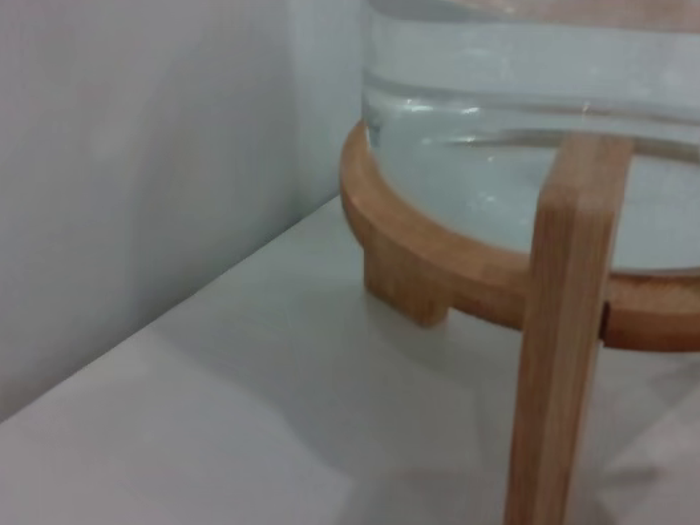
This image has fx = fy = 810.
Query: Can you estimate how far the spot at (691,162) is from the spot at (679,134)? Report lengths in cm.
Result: ~0.8 cm
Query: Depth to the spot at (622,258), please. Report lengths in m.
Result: ~0.191 m
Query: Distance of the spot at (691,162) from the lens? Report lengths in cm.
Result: ~18.4 cm
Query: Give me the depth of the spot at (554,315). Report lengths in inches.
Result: ~6.3 in
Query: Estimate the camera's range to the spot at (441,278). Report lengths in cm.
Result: ~20.0 cm
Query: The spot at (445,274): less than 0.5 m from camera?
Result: yep
